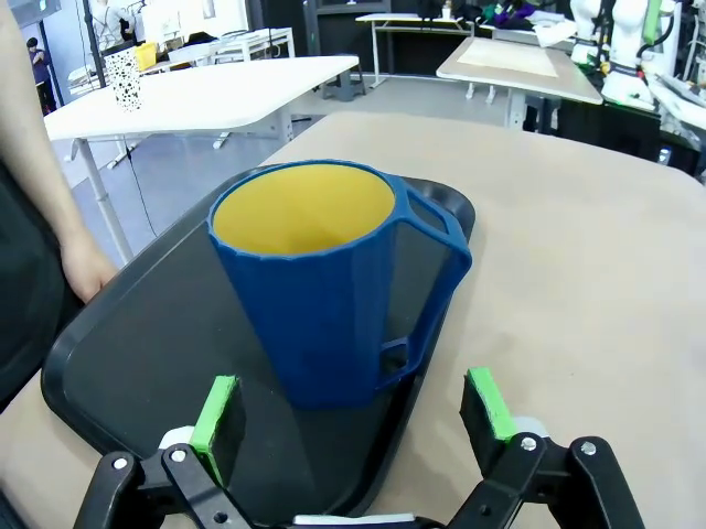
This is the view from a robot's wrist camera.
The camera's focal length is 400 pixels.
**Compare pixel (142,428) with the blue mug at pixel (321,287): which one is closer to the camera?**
blue mug at pixel (321,287)

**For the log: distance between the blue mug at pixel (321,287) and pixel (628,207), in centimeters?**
39.5

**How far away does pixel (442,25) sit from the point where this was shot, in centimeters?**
350.3

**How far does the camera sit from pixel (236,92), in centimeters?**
86.1

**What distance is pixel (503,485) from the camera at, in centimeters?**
7.5

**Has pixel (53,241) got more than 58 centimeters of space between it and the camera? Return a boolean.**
False

